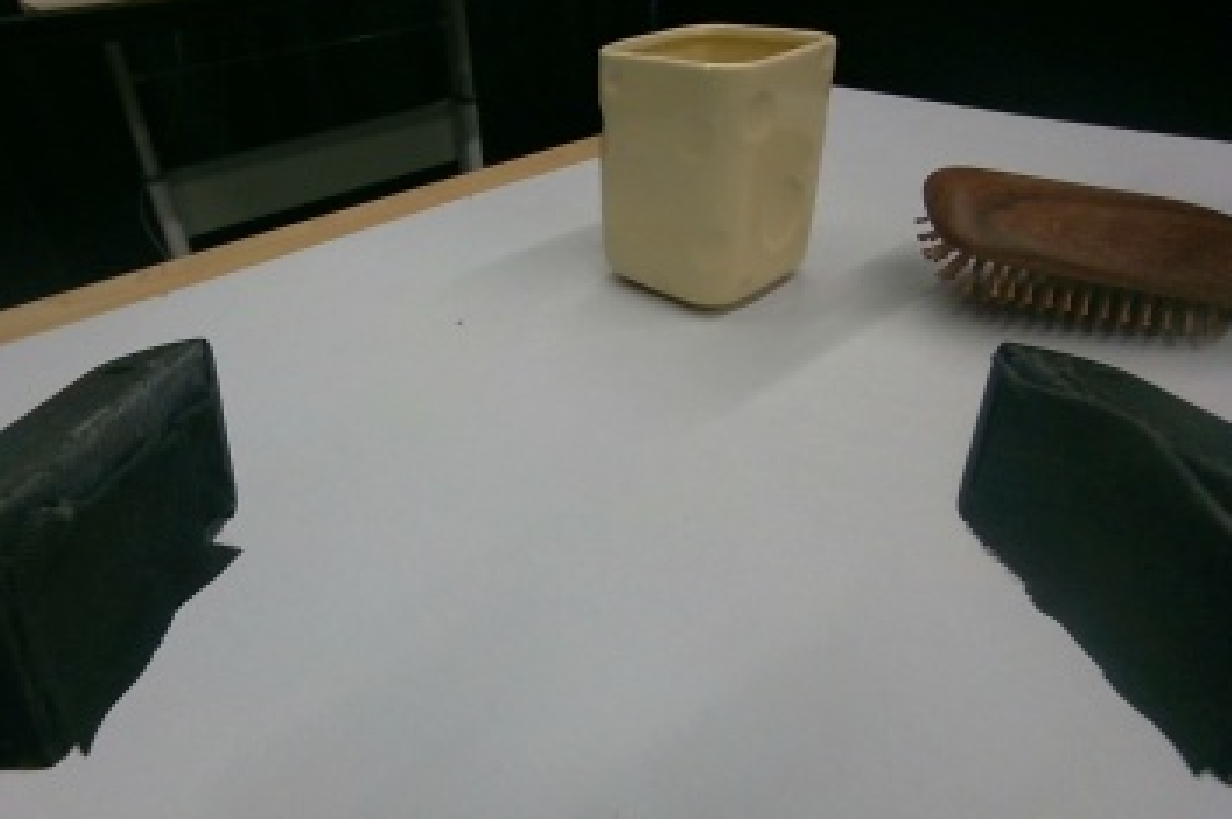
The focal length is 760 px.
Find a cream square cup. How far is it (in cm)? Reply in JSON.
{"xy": [715, 92], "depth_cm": 29.5}
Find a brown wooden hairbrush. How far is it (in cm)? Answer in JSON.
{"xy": [1121, 260], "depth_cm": 30.1}
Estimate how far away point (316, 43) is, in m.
1.762
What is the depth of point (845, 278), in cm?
37.9
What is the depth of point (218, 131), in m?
1.757
